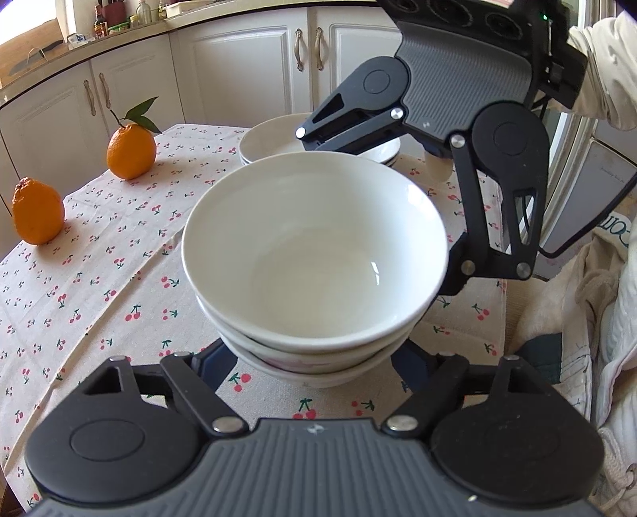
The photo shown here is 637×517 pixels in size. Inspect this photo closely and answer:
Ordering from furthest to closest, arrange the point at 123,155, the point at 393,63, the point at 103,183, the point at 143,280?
1. the point at 103,183
2. the point at 123,155
3. the point at 143,280
4. the point at 393,63

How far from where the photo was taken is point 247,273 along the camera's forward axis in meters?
0.144

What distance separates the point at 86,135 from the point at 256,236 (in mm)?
1048

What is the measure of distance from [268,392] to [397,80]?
201 millimetres

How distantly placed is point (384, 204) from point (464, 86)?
0.261 feet

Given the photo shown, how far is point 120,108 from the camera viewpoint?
800mm

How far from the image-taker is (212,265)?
0.401 feet

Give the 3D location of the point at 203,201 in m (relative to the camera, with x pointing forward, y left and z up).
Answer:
(0.125, 0.051, 0.030)

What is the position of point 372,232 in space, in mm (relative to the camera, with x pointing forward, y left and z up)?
(154, -29, 18)

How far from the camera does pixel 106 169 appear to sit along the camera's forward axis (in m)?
0.855

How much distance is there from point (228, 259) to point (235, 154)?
0.310m

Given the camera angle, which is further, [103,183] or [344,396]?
[103,183]

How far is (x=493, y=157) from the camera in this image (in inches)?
4.54

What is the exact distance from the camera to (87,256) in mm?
255

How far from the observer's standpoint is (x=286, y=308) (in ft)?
0.465

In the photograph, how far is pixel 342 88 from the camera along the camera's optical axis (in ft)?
0.540

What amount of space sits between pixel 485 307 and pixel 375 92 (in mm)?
173

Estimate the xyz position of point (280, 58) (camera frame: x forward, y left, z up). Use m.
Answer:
(0.764, 0.111, 0.658)

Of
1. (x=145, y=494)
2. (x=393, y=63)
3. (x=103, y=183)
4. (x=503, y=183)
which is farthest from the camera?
(x=103, y=183)

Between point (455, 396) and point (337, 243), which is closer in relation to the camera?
point (455, 396)

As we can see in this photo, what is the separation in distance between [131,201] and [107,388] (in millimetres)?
327

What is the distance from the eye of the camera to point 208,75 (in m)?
0.911

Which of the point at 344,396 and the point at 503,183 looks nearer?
the point at 503,183
